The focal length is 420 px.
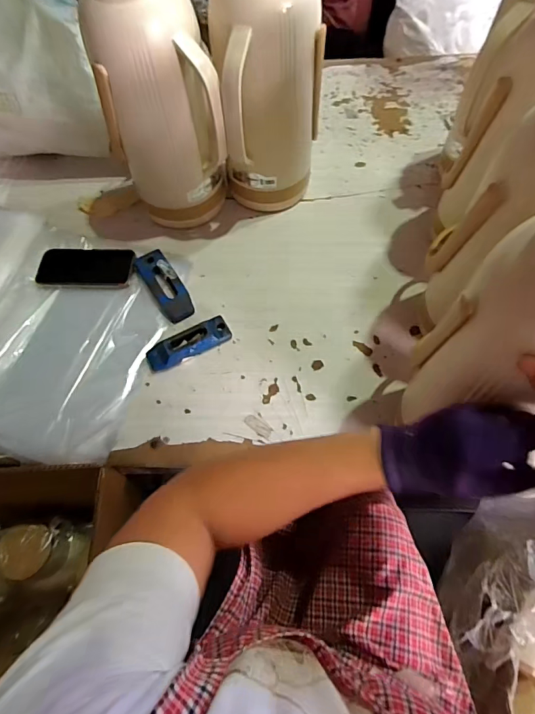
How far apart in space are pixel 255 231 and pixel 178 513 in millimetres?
563

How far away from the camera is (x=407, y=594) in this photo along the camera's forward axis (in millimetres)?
552

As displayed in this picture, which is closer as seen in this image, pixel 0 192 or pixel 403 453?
pixel 403 453

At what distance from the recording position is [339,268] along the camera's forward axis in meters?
0.736

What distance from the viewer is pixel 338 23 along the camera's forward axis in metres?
1.339

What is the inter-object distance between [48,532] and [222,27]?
871mm

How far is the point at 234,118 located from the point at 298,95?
100 mm

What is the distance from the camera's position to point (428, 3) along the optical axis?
1009mm

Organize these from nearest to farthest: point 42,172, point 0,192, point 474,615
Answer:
point 474,615 < point 0,192 < point 42,172

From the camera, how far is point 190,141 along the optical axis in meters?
0.633

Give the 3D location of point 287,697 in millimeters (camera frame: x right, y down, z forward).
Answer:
(13, 223, 273)

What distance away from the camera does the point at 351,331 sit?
0.673 meters

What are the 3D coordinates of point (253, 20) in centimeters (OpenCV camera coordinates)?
(-1.8, -42.0, 52.0)

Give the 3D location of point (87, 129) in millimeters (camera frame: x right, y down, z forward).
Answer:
(-341, -432, 790)

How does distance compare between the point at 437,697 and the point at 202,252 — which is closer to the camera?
the point at 437,697

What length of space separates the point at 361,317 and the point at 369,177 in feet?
1.084

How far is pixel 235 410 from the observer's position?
621 millimetres

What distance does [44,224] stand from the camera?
772 millimetres

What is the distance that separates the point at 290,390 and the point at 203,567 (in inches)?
12.72

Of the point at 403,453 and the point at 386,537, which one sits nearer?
the point at 403,453

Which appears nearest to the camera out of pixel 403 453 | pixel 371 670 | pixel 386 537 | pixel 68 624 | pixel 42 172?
pixel 68 624

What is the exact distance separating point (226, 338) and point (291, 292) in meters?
0.144

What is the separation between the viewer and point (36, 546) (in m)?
0.768
